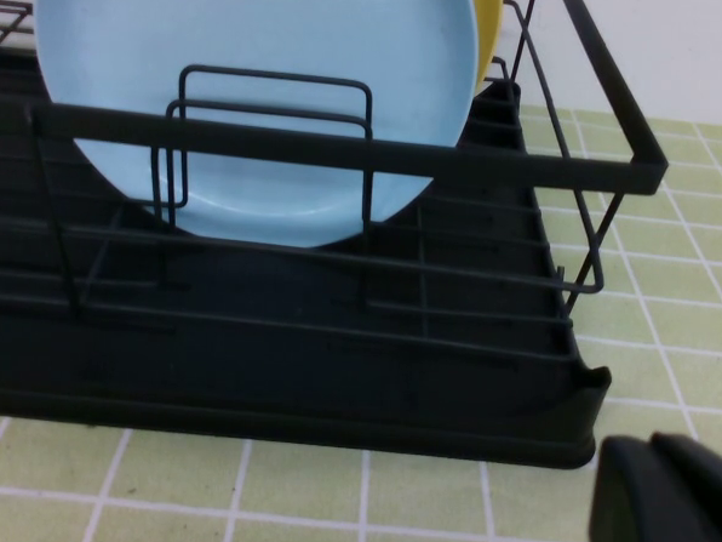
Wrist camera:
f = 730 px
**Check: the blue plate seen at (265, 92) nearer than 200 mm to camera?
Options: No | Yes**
No

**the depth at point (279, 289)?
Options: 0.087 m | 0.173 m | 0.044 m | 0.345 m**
0.345 m

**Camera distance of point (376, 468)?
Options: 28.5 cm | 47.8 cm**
28.5 cm

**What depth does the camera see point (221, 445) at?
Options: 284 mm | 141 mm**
284 mm

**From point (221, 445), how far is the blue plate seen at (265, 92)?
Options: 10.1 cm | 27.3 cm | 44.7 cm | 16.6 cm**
16.6 cm

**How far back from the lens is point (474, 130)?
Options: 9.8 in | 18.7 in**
18.7 in

